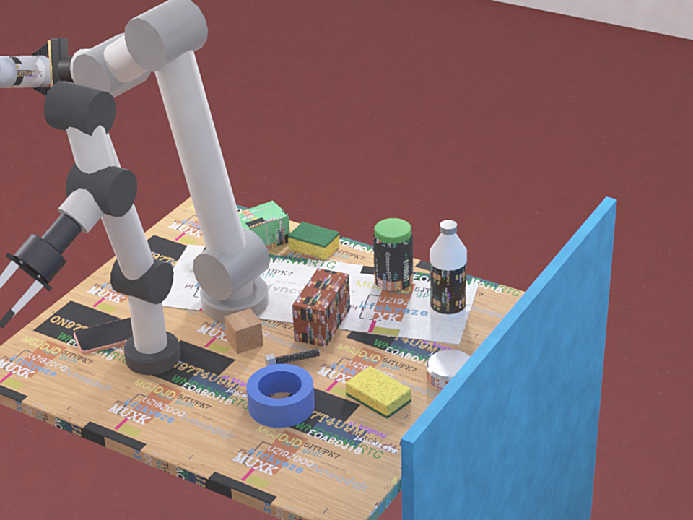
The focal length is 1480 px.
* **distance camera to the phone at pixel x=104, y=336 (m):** 2.74
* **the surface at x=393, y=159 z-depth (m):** 4.86
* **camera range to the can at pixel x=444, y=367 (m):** 2.59
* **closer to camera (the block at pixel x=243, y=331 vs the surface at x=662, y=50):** block at pixel x=243, y=331
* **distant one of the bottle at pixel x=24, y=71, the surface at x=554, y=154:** surface at x=554, y=154
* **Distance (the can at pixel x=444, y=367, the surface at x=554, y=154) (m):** 2.38
